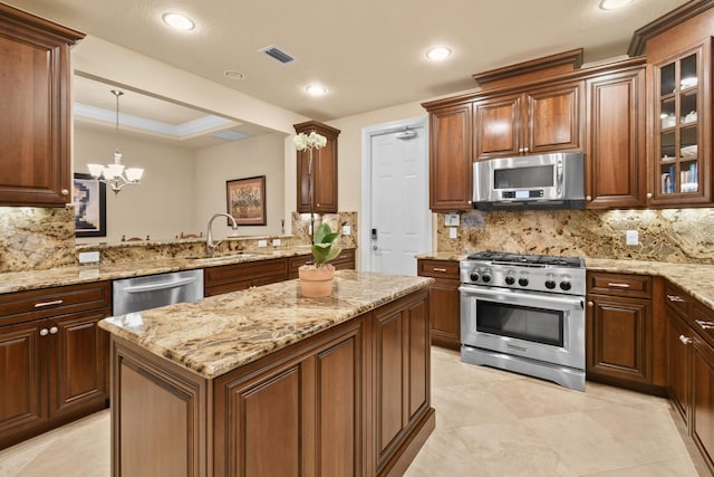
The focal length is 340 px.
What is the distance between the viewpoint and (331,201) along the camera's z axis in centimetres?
475

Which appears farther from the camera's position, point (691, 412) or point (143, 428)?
point (691, 412)

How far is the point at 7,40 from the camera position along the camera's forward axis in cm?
208

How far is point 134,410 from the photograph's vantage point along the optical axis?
1134mm

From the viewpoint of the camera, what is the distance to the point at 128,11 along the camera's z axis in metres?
2.40

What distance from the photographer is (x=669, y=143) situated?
2.52m

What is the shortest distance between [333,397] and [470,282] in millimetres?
2155

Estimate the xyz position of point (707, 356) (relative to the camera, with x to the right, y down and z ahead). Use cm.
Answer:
(163, 55, 160)

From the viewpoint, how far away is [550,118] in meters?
3.02

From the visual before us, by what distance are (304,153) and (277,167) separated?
1.15 metres

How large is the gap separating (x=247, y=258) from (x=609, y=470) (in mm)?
3011

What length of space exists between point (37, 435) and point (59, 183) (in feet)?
5.15

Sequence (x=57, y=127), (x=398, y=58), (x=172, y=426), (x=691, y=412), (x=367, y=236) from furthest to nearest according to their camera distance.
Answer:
1. (x=367, y=236)
2. (x=398, y=58)
3. (x=57, y=127)
4. (x=691, y=412)
5. (x=172, y=426)

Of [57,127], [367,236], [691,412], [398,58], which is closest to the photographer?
[691,412]

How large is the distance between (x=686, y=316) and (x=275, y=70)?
366cm

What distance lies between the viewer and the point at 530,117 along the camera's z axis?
3.10m

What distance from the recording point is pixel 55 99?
228cm

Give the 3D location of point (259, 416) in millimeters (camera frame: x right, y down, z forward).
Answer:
(-281, 511, 991)

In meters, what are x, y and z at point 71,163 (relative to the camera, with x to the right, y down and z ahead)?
(-2.02, -0.53, 2.44)

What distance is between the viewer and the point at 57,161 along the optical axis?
2.29 metres

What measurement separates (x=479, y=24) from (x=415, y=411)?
272 cm

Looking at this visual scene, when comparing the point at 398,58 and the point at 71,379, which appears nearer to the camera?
the point at 71,379

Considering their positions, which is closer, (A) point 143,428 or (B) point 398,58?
(A) point 143,428
